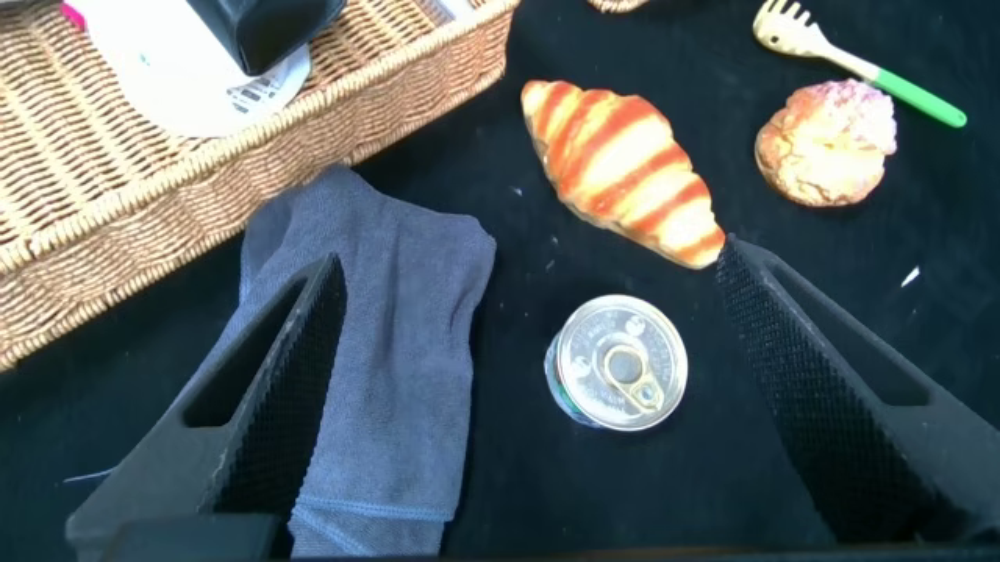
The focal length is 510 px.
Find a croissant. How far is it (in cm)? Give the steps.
Location: (630, 186)
Opposite edges: (568, 83), (674, 261)
Span in pixels = √((674 - 568)² + (261 - 83)²) = 207 px
Actual span ≈ 12.4 cm
Depth = focal length × actual span / span in pixels = 510 × 12.4 / 207 = 30.6 cm
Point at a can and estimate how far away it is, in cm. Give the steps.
Location: (616, 356)
Opposite edges: (615, 295), (615, 430)
Span in pixels = 430 - 295 = 135 px
Actual span ≈ 6.6 cm
Depth = focal length × actual span / span in pixels = 510 × 6.6 / 135 = 24.9 cm
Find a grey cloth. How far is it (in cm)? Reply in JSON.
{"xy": [377, 501], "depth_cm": 23.1}
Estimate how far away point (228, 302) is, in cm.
26.3
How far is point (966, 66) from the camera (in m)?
0.402
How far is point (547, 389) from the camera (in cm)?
27.2
